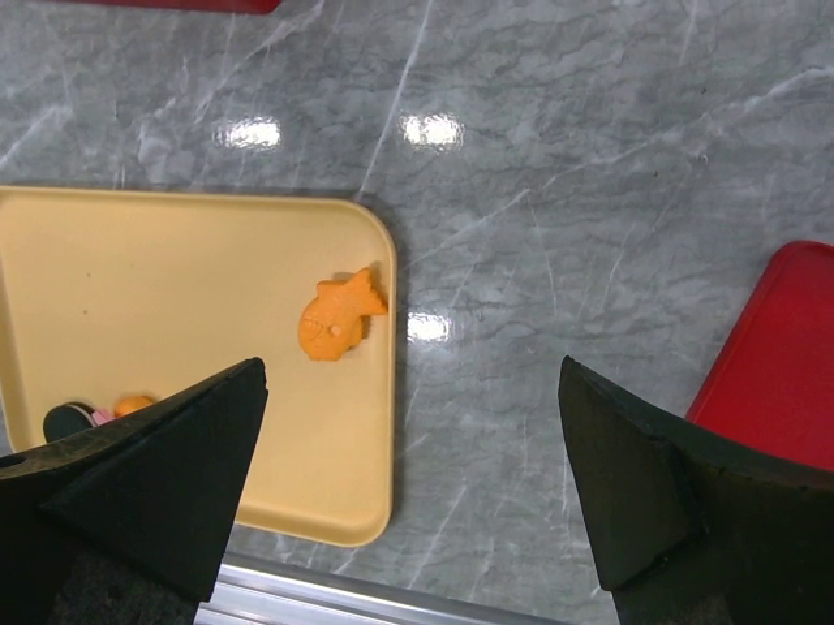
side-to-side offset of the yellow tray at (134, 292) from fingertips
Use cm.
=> From here, 19.1 centimetres to the left.
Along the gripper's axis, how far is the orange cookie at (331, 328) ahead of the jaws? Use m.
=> Roughly 0.098 metres.
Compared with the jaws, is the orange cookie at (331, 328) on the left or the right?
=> Looks like left.
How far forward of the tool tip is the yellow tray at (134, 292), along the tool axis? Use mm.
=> About 144 millimetres.
